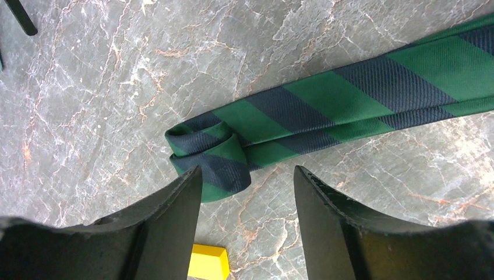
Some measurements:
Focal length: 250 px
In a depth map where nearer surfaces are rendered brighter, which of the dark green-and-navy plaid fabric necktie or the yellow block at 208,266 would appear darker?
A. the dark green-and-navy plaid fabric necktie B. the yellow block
B. the yellow block
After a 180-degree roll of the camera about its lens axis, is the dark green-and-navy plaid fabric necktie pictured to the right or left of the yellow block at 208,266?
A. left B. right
A. left
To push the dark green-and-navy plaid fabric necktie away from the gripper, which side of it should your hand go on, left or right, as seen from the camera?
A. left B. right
A. left
